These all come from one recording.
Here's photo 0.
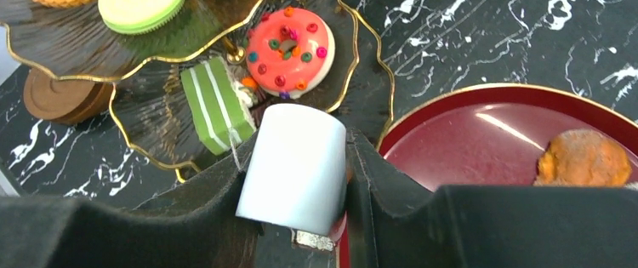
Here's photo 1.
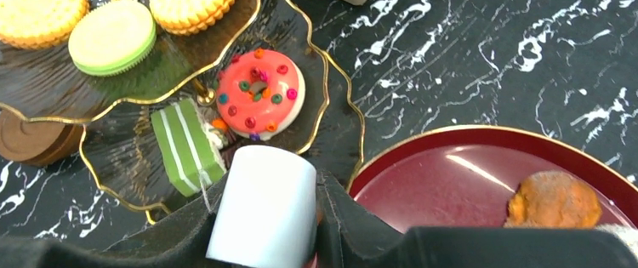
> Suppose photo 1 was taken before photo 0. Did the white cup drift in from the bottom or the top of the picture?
the bottom
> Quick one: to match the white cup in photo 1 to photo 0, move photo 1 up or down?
up
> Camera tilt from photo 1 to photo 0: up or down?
down
